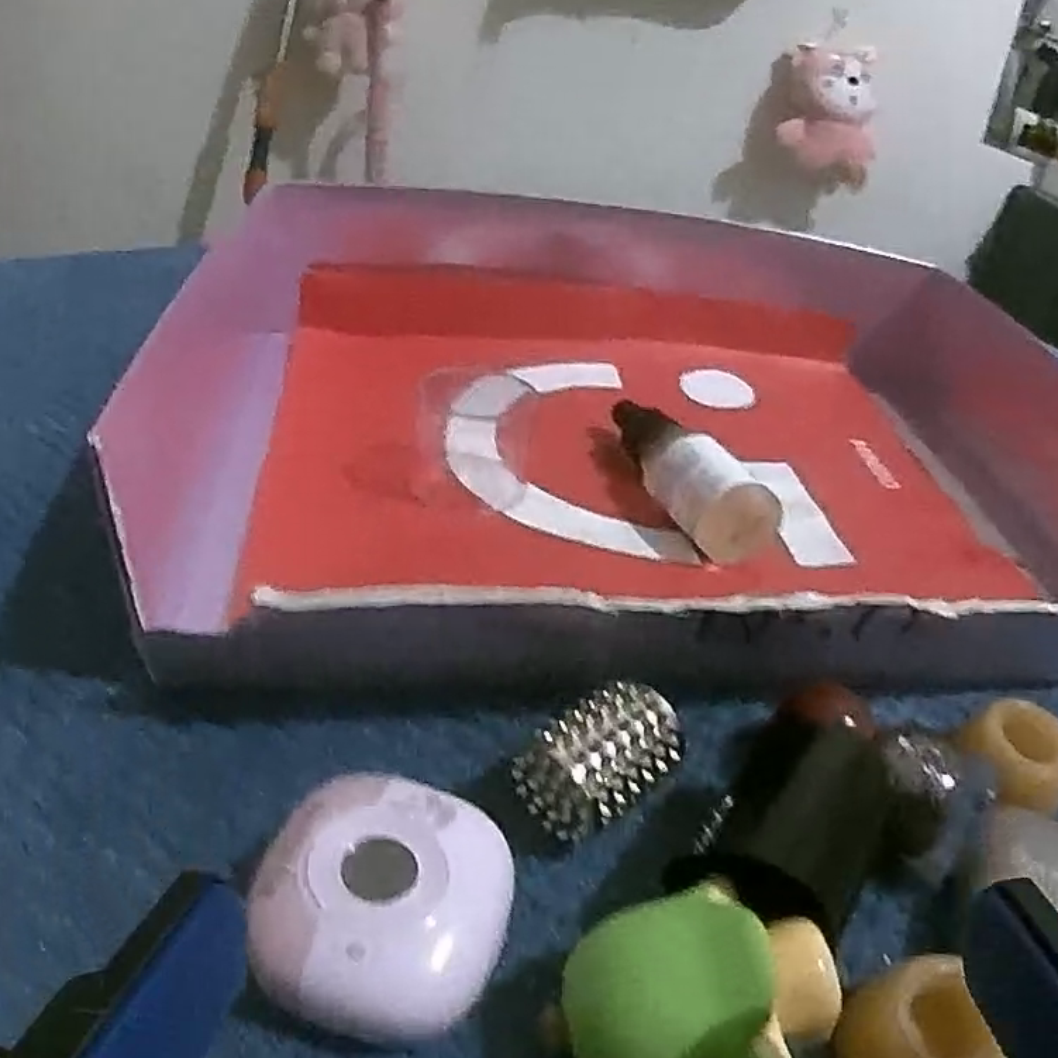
- Someone faces the lens and wants the dark cylinder seen at 800,830. Starting from the studded roller, which way should they reach, their left or right?
- Left.
- If the hand sits mid-frame, which side of it, left or right, has more room to spare because of the dark cylinder seen at 800,830?
- Left.
- With only the camera's flash lighting them and equally reflective surfaces, which should I tell someone will look dimmer, the green toy or the small bottle seen at 698,478?
- The small bottle.
- With +z pointing forward from the camera, does the green toy have the greater z coordinate compared with the small bottle seen at 698,478?
- No.
- To bring the small bottle seen at 698,478 to the middle of the view, should the viewport pan left or right?
- Right.
